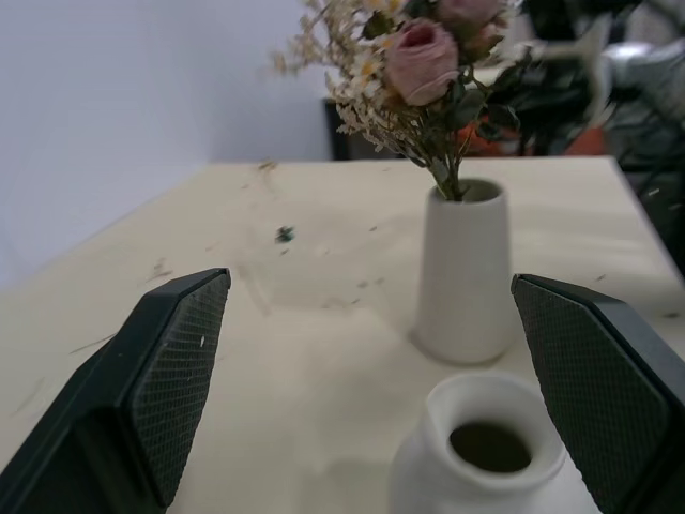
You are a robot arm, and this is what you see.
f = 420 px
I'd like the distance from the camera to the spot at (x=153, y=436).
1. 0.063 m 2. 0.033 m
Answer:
1. 0.063 m
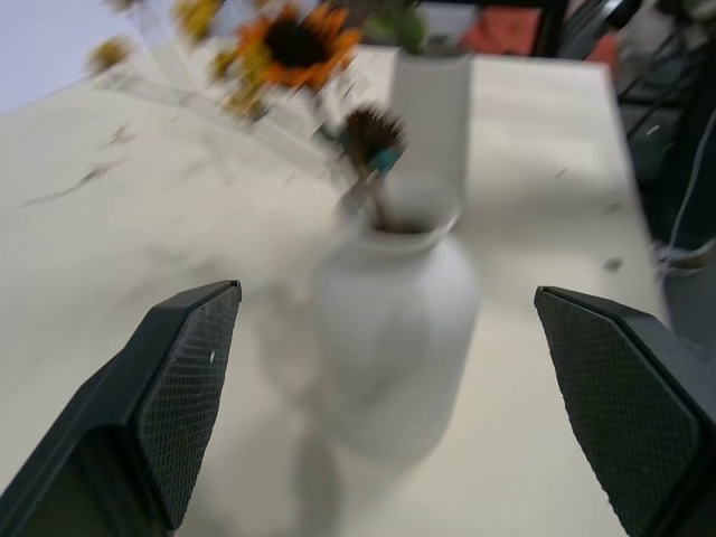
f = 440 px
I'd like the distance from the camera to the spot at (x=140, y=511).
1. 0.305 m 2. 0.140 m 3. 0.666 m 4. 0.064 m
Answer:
4. 0.064 m
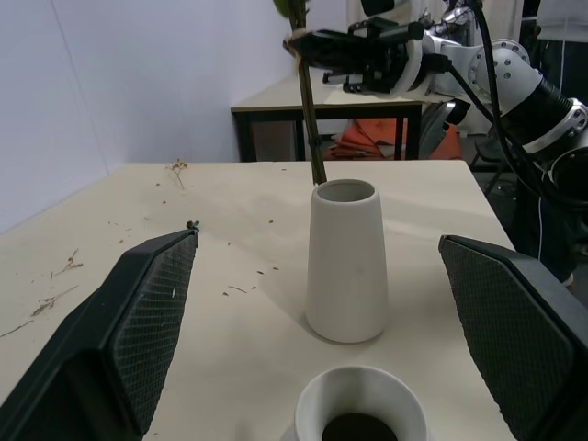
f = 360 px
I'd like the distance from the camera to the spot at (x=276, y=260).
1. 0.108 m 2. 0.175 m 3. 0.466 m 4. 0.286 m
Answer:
3. 0.466 m
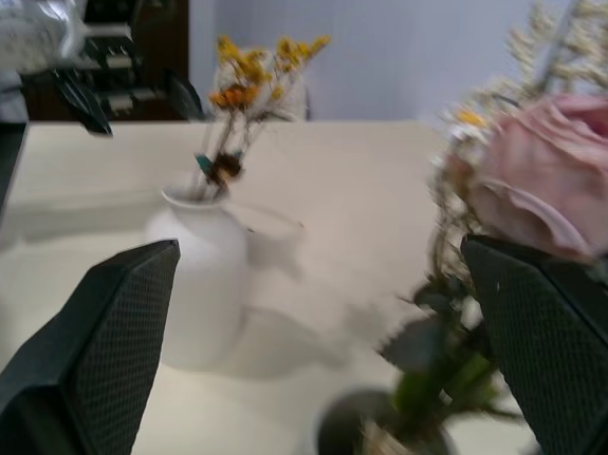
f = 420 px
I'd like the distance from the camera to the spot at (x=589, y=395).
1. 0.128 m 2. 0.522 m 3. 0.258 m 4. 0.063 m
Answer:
4. 0.063 m
